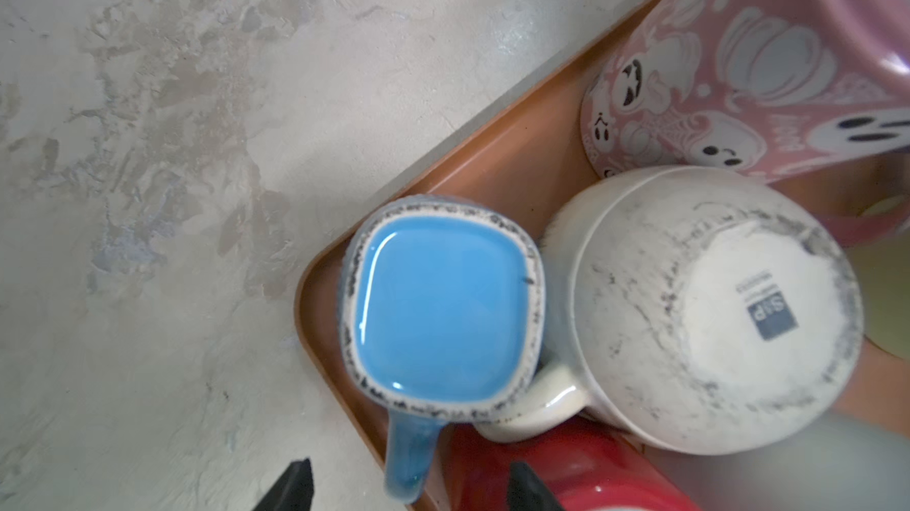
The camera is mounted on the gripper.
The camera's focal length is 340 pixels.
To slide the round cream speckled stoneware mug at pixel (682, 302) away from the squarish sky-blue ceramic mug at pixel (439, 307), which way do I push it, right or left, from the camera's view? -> right
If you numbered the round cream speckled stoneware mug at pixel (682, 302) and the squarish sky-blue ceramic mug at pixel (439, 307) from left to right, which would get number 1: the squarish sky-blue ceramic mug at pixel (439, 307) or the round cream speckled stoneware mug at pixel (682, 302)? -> the squarish sky-blue ceramic mug
